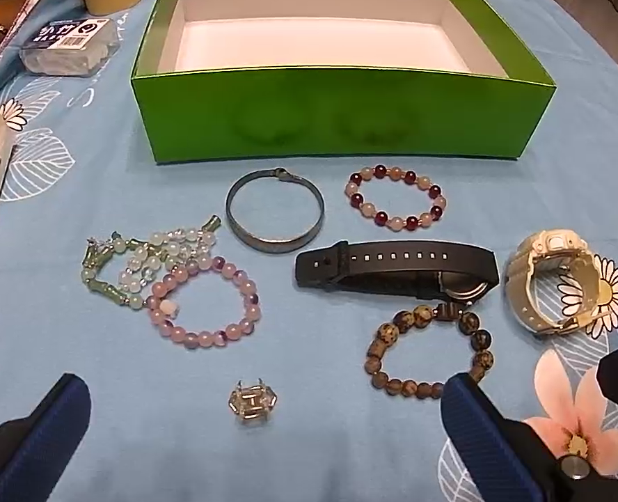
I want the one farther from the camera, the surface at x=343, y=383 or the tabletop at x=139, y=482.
the surface at x=343, y=383

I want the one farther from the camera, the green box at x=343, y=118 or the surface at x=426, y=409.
the green box at x=343, y=118

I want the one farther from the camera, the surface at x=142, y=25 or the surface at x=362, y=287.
the surface at x=142, y=25

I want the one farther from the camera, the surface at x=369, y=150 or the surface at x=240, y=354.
the surface at x=369, y=150

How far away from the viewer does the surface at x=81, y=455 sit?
about 6.9 in

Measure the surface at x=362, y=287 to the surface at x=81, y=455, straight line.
about 6.9 in

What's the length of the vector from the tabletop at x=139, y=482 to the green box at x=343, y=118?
about 9.3 in

